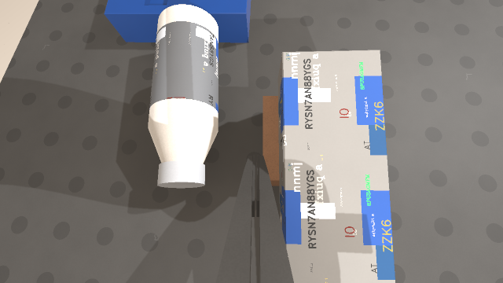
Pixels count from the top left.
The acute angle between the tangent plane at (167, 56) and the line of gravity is 73 deg.
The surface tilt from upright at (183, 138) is 61 deg.
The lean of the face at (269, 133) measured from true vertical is 90 deg.
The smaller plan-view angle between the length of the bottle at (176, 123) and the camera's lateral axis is 88 deg.
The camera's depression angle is 73 deg.
